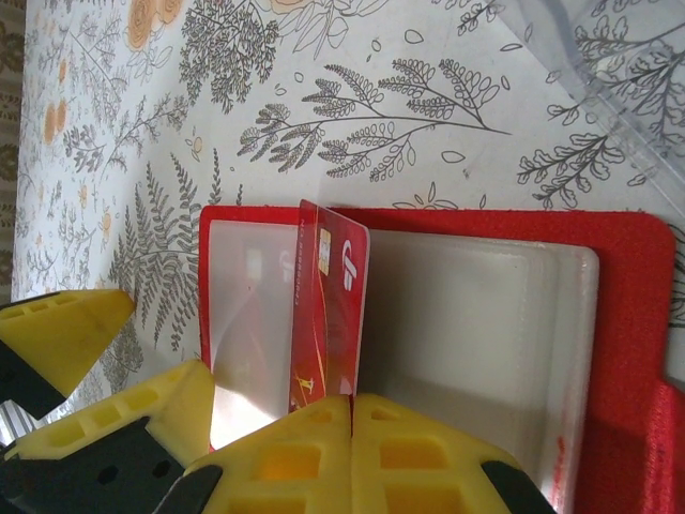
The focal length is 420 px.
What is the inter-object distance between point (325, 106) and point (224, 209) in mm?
59

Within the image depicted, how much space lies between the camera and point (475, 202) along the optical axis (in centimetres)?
10.1

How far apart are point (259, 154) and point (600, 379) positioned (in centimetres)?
13.2

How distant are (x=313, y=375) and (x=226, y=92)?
0.129 m

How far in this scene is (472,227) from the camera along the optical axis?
0.094 meters

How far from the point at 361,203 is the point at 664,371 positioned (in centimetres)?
8.2

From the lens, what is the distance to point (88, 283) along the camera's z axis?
0.303 metres

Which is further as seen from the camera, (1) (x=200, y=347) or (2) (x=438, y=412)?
(1) (x=200, y=347)

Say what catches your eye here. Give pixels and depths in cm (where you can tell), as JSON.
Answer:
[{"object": "clear plastic tray", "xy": [600, 64]}, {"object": "open card holder", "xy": [632, 322], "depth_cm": 7.4}]

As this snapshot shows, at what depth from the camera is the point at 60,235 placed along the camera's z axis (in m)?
0.356

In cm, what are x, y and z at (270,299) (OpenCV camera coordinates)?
(-2.6, 1.4, 14.2)

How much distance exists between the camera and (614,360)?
7.6 cm

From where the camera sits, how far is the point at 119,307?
0.769 ft

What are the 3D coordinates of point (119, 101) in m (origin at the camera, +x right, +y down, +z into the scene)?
(-0.146, -0.100, 0.267)

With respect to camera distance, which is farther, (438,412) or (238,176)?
(238,176)

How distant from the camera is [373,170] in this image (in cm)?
12.3

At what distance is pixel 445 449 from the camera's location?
0.068 m

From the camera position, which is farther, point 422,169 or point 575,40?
point 422,169
